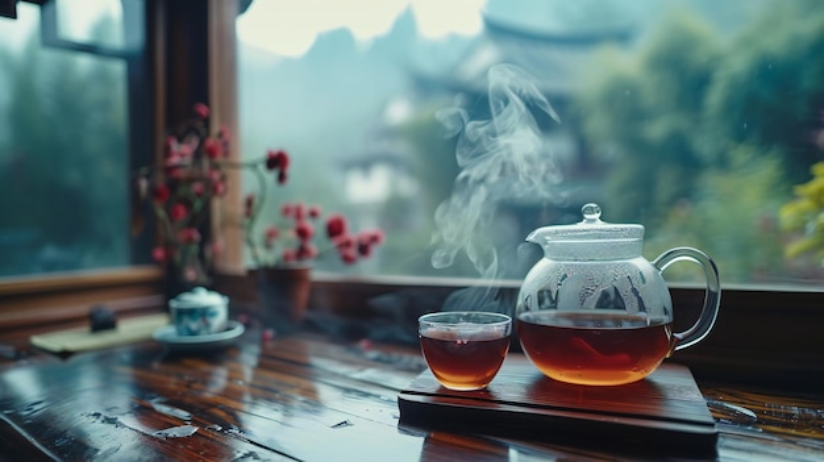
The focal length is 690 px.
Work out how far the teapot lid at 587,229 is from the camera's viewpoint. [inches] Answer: 24.1
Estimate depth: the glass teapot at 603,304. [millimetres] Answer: 609
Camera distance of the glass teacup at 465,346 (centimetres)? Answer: 58.4
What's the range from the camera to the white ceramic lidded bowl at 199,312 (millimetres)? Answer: 845
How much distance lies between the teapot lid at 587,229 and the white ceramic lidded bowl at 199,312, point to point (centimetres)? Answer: 48.6
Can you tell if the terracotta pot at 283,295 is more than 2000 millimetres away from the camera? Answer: Nope
